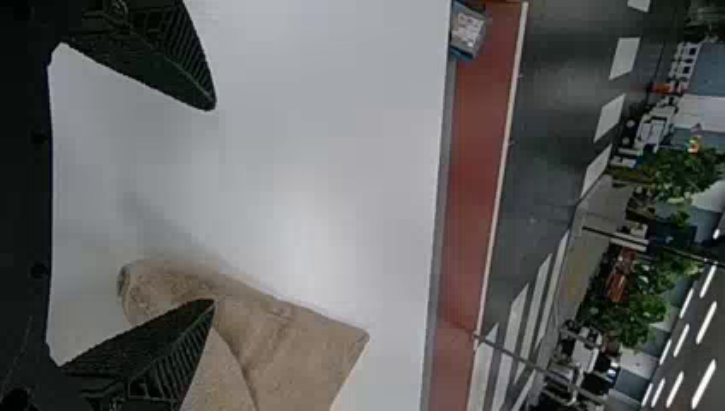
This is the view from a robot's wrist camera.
Input: distance camera pixel x=548, y=142
Roughly is fine. Say it as you would aloud.
Output: Three hundred eighty-three centimetres.
Input: Does pixel x=636, y=182 appear closer to the camera than pixel x=491, y=216 in this picture? Return a boolean.
Output: False
Input: Is the gap between the camera and pixel x=317, y=262 smaller than 20 centimetres? Return a boolean.
Output: False
Input: What's the 3D distance pixel x=636, y=182 to pixel x=628, y=144? Roughly is fine. Say it as you would aloud.
Output: One hundred twenty-two centimetres.
Input: Camera-wise, pixel x=525, y=101 or pixel x=628, y=144, which is closer?
Output: Pixel x=525, y=101.
Input: Could you estimate how far pixel x=334, y=168 is from the camera? Roughly is fine. Say it as you would aloud.
Output: Thirty-six centimetres.
Input: Using depth, how far is pixel x=491, y=216 from pixel x=317, y=262? Roughly is fine. Say it as you would aloud.
Output: Two hundred ninety-two centimetres.
